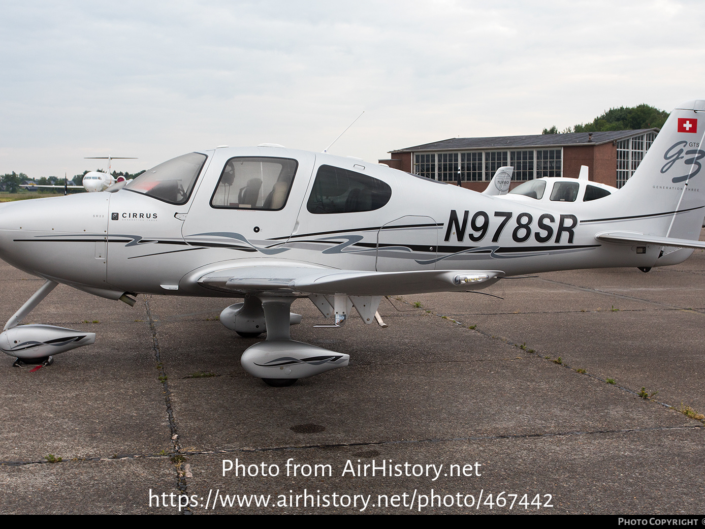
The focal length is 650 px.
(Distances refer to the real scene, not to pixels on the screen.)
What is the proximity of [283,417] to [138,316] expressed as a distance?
15.1ft

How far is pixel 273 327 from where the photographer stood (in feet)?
19.0

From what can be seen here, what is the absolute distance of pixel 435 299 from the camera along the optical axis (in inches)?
420

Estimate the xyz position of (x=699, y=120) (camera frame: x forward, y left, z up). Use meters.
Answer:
(7.47, -3.99, 1.65)

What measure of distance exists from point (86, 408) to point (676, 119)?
6.91 metres

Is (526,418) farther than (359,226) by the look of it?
No

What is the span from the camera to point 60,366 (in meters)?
6.20

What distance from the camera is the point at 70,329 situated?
775 centimetres

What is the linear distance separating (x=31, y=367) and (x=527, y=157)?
2369 inches

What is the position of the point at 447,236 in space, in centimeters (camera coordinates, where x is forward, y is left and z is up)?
(639, -94, 28)

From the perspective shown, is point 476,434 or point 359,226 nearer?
point 476,434

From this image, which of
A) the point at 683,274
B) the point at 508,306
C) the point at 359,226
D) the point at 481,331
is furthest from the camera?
the point at 683,274

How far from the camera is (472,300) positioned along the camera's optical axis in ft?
34.5

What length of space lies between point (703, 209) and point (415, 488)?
5.75 meters

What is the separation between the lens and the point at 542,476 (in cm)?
383

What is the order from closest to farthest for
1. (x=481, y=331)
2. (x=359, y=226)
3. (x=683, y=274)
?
(x=359, y=226) → (x=481, y=331) → (x=683, y=274)

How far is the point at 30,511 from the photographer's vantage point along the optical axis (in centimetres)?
332

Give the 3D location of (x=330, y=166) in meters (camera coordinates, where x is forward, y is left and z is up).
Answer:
(6.09, 0.20, 0.92)

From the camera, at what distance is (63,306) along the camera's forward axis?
9.47 m

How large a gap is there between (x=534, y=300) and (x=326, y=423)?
662cm

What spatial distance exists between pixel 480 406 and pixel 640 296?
6974 mm

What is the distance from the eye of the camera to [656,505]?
3.47 m
